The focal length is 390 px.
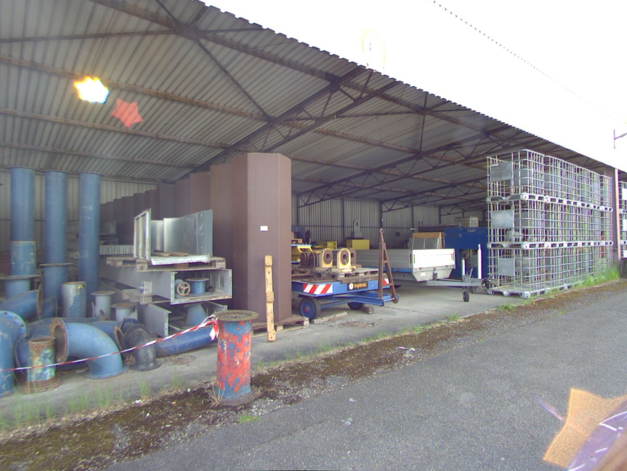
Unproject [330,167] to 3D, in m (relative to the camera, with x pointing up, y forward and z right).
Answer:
(3.08, 18.29, 0.80)

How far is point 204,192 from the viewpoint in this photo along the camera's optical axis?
7.49m

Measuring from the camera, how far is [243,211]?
5997mm

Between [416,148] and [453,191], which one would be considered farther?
[453,191]

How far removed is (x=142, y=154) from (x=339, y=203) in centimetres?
1378

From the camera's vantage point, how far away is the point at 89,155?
13.4 meters

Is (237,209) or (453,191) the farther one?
(453,191)

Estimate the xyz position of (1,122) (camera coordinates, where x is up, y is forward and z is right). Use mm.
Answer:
(3034, 10503, -8703)

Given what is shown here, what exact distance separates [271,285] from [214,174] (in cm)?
231

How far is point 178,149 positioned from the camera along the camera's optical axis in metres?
14.1

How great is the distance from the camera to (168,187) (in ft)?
29.4

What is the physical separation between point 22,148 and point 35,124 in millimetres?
1983

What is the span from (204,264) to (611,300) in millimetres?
9332

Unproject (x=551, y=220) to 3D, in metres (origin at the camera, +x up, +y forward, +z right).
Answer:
(0.40, 11.15, 6.65)

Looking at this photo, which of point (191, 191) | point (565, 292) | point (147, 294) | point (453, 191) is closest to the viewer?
point (147, 294)

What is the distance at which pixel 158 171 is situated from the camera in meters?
16.6

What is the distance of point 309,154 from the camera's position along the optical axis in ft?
52.3

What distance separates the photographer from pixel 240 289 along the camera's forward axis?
6.02 meters

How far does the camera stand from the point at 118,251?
25.8 feet

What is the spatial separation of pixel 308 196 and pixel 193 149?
8.94 m

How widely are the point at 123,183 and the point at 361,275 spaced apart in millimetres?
13717

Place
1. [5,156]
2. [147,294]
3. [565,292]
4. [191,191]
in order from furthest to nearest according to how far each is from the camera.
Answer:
[5,156] → [565,292] → [191,191] → [147,294]

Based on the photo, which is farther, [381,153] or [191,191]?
[381,153]
